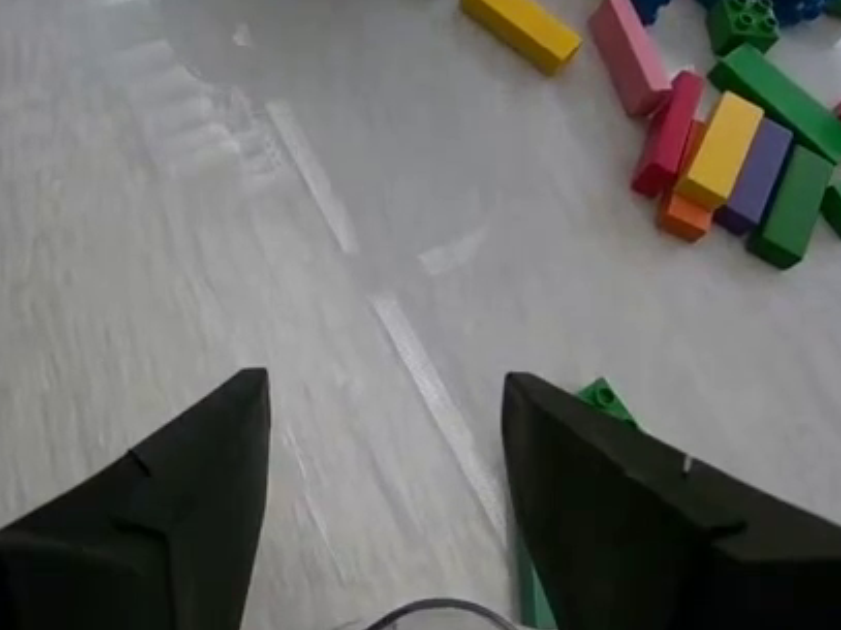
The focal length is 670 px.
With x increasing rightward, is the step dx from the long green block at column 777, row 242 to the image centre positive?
No
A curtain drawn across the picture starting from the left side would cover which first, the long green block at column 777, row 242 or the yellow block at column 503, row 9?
The yellow block
